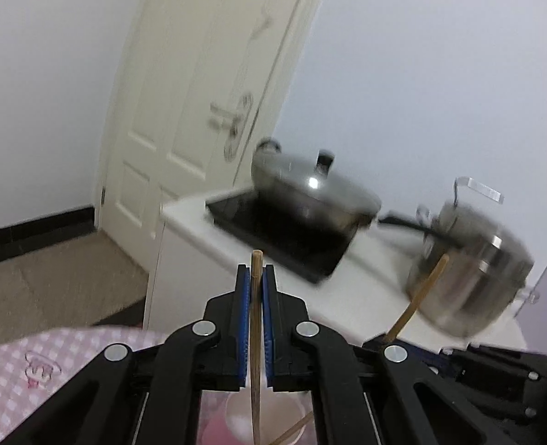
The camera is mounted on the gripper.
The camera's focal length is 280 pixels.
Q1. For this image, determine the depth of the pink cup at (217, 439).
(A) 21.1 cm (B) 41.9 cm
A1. A

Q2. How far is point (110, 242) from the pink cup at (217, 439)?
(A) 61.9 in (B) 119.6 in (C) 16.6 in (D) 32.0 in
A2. A

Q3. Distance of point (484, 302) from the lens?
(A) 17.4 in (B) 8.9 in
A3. A

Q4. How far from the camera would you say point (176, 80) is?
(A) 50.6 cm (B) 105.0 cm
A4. B

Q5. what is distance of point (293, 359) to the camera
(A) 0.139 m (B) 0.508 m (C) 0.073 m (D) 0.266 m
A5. C

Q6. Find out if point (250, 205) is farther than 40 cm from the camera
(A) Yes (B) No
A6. A

